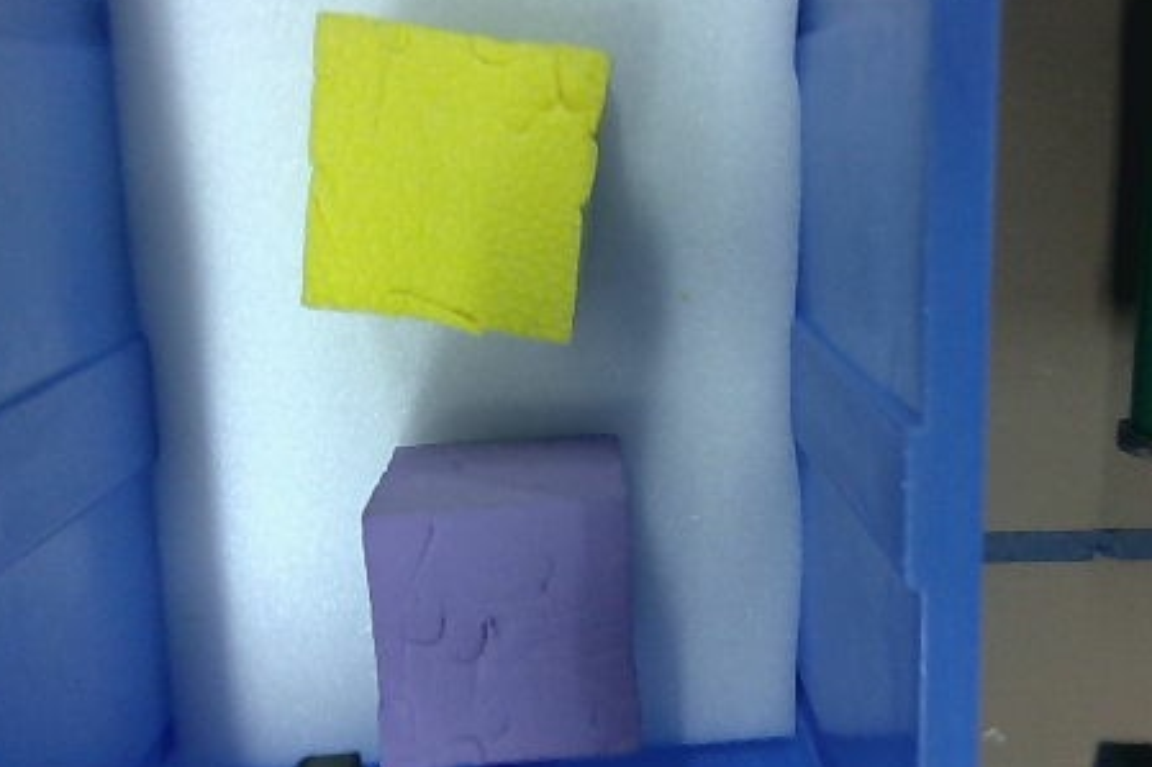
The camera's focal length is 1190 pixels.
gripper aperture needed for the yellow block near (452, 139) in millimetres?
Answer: Around 56mm.
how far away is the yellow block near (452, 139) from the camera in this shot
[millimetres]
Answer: Around 242mm.
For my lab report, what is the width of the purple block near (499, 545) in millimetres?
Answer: Around 56mm.
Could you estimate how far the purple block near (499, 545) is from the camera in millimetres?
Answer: Around 259mm.
